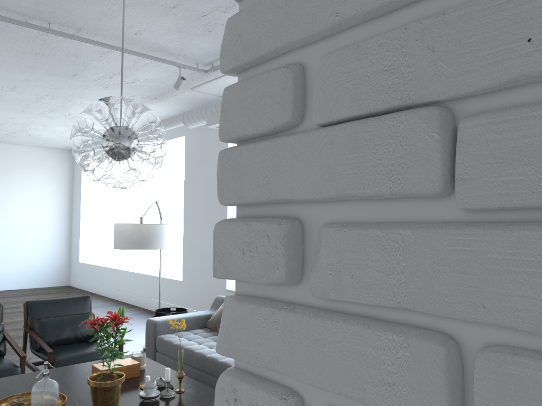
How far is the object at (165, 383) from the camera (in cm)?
304.9
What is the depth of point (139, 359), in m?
3.391
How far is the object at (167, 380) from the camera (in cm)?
290.9
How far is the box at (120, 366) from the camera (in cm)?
323.8
